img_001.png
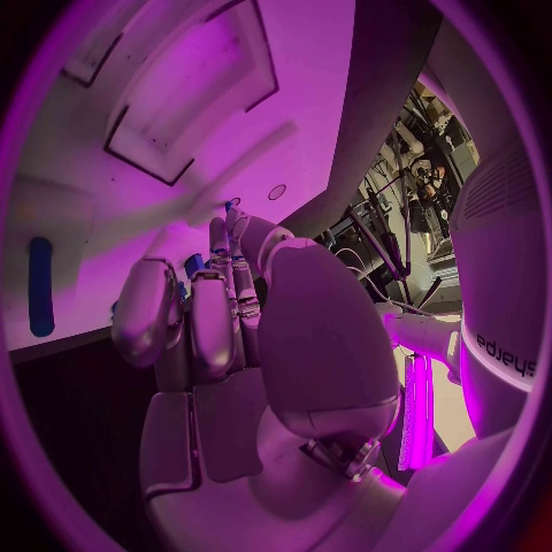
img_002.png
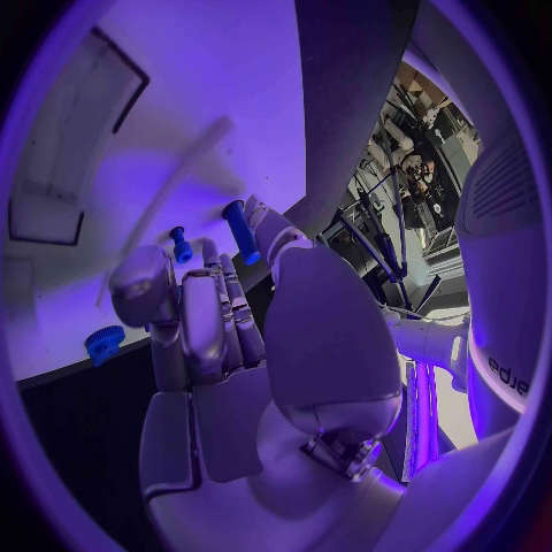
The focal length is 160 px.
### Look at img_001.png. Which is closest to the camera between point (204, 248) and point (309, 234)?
point (204, 248)

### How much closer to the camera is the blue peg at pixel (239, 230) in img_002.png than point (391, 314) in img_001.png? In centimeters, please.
27 cm

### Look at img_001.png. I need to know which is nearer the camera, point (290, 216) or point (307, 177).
point (307, 177)

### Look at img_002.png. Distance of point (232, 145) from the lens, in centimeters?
8 cm

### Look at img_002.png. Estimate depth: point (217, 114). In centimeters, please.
6 cm

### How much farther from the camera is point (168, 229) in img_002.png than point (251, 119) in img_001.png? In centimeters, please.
2 cm

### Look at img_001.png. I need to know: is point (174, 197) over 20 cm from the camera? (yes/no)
no

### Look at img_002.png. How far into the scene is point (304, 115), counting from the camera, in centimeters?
9 cm

